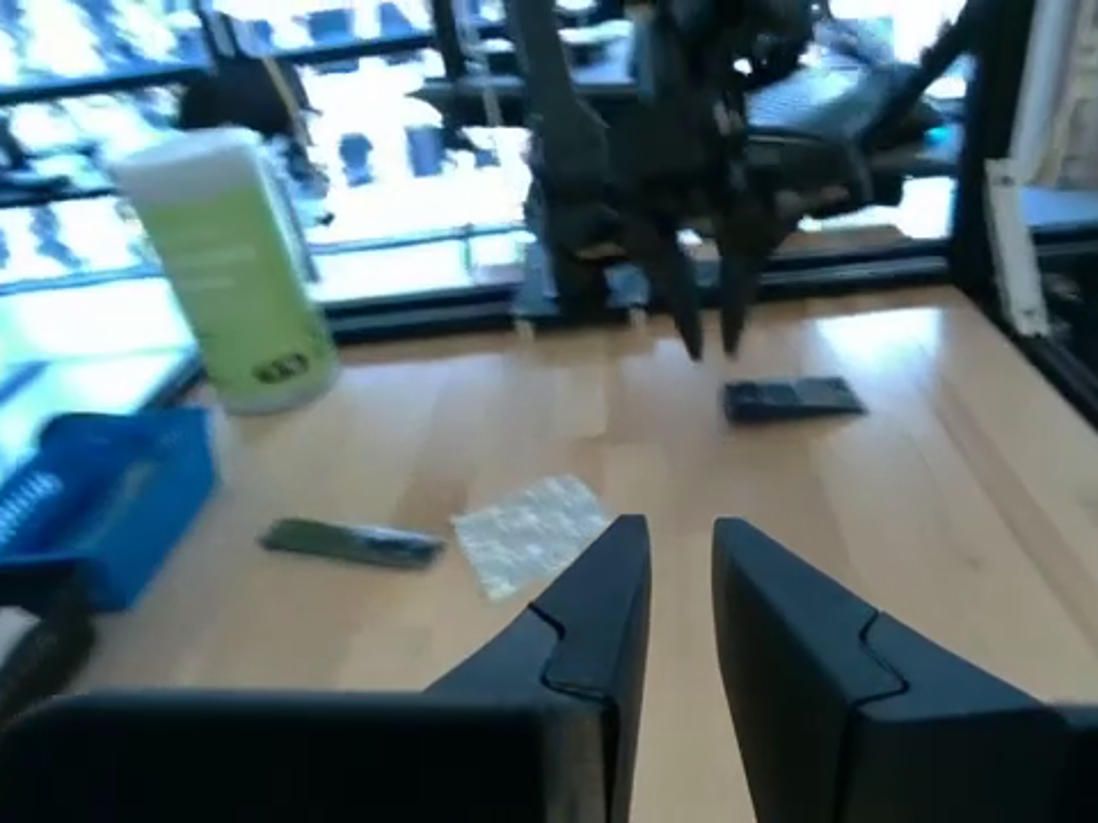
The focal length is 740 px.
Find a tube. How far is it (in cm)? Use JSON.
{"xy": [797, 398], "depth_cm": 53.7}
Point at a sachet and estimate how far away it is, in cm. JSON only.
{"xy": [353, 542], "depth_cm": 47.6}
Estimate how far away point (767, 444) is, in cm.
51.8
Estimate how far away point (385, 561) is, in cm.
45.8
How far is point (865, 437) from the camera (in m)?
0.510
